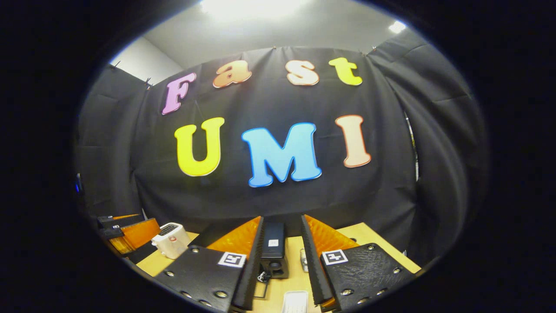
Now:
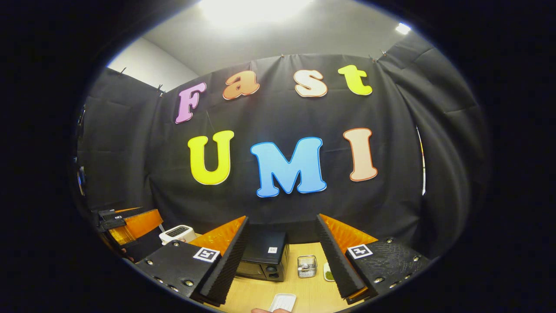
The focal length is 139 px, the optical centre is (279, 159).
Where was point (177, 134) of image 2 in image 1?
[164, 126]
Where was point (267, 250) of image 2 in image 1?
[268, 243]
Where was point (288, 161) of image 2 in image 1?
[281, 147]
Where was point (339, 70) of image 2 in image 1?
[329, 62]
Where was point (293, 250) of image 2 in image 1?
[293, 242]
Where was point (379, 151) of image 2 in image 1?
[371, 138]
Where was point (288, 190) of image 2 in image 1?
[282, 178]
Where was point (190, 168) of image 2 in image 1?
[177, 159]
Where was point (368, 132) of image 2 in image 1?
[360, 119]
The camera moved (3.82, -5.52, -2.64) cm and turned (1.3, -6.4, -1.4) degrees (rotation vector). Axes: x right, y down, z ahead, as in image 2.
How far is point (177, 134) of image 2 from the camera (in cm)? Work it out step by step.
In image 1: (164, 126)
Lens distortion: too large to triangulate
Estimated depth ≈ 71.3 cm
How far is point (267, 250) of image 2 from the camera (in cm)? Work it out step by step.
In image 1: (268, 243)
Lens distortion: too large to triangulate
Estimated depth ≈ 39.1 cm
